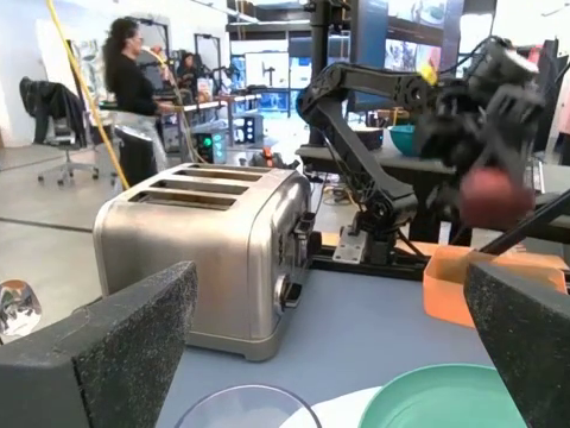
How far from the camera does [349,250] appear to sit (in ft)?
2.46

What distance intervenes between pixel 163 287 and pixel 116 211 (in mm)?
450

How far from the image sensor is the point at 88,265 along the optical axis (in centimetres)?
286.0

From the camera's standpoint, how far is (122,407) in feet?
0.23

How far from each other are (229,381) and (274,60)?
15.896 feet

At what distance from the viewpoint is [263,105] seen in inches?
193.32

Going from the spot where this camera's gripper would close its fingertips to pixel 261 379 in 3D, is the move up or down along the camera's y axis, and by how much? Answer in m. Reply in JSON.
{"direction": "down", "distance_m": 0.182}

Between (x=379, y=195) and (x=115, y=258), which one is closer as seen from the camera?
(x=115, y=258)

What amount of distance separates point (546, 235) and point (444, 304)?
43.7 centimetres

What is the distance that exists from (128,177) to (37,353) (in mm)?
1567

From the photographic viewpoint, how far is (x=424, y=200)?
94.1 centimetres

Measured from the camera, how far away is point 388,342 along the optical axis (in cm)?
52.6

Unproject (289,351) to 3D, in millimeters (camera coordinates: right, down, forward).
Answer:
(6, 185, 515)

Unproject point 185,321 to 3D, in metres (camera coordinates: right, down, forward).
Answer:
(-0.026, 0.028, 0.101)

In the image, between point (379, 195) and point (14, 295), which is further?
point (379, 195)

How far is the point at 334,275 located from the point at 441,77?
1.240 feet

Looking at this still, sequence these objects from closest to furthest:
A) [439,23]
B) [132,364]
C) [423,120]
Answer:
[132,364], [423,120], [439,23]

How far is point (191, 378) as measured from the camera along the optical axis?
18.55 inches

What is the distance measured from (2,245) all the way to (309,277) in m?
3.40

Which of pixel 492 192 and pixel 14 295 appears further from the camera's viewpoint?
pixel 492 192

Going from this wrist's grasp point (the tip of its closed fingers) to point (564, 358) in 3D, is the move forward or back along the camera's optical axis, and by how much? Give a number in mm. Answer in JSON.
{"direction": "back", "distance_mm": 39}

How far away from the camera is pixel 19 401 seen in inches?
1.91

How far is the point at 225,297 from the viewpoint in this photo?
0.47m

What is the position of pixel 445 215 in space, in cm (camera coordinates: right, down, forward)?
(21.2, 0.2, 49.5)

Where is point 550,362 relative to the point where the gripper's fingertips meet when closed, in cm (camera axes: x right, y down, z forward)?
(3.8, 0.9, -3.5)

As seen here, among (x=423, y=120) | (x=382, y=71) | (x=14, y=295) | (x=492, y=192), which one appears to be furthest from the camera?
(x=382, y=71)

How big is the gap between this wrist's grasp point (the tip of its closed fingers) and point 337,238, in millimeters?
708
